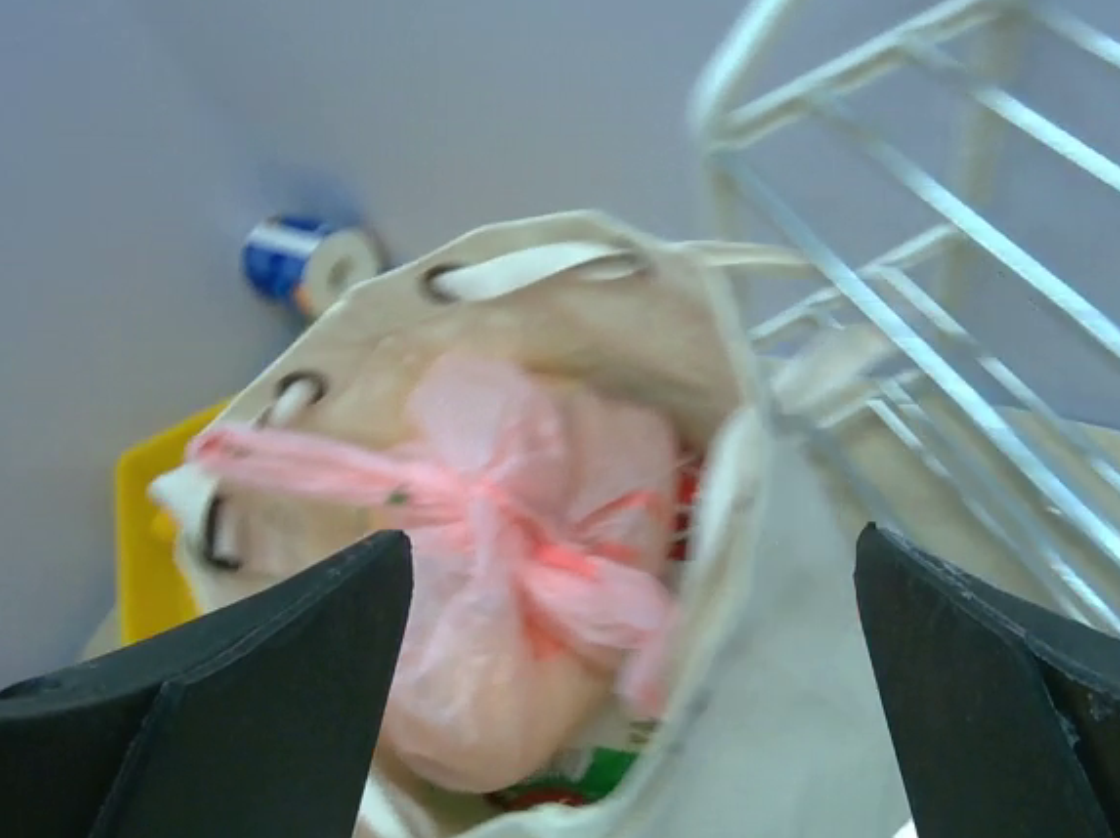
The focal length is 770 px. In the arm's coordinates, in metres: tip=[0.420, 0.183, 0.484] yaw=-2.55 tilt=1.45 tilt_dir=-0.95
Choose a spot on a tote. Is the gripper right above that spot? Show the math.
Tote: at (763, 796)
Where the gripper would land: (722, 703)
Offset right in the image ≈ 0.003 m
Offset up in the image ≈ -0.015 m
Image right, in the arm's axes = (cos(yaw), sin(yaw)) = (cos(-2.55), sin(-2.55)) = (-0.830, -0.558)
Image up, in the arm's axes = (-sin(yaw), cos(yaw)) = (0.558, -0.830)
Move = offset right × image right + offset up × image up = 0.003 × (-0.830, -0.558) + (-0.015) × (0.558, -0.830) = (-0.011, 0.011) m
Target = tip + move = (0.420, 0.183) + (-0.011, 0.011) = (0.409, 0.194) m
Length of the move = √((-0.011)² + 0.011²) = 0.016 m
Lined up (within 0.02 m)? 0.016 < 0.02, so yes
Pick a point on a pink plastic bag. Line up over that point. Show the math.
Pink plastic bag: at (532, 489)
Where the gripper would land: (722, 703)
Offset right in the image ≈ -0.092 m
Offset up in the image ≈ 0.118 m
Image right, in the arm's axes = (cos(yaw), sin(yaw)) = (cos(-2.55), sin(-2.55)) = (-0.830, -0.558)
Image up, in the arm's axes = (-sin(yaw), cos(yaw)) = (0.558, -0.830)
Move = offset right × image right + offset up × image up = -0.092 × (-0.830, -0.558) + 0.118 × (0.558, -0.830) = (0.142, -0.047) m
Target = tip + move = (0.420, 0.183) + (0.142, -0.047) = (0.562, 0.136) m
Length of the move = √(0.142² + (-0.047)²) = 0.150 m
Lined up before moving (within 0.02 m)? 0.150 ≥ 0.02, so no
